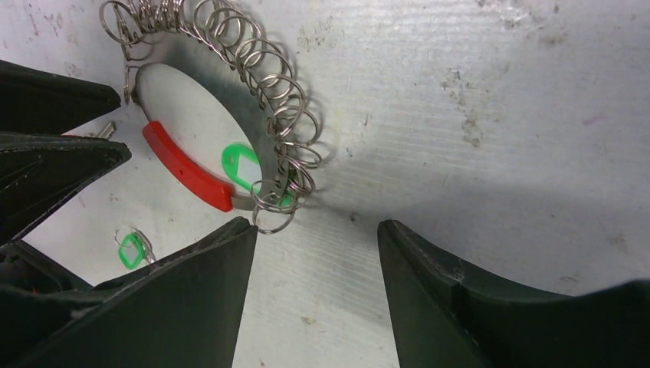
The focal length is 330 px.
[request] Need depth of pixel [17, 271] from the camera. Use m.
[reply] 0.411 meters
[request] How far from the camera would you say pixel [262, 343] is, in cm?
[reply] 23.1 centimeters
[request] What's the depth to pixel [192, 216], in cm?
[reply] 22.5 centimeters
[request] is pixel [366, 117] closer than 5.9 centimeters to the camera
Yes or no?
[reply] no
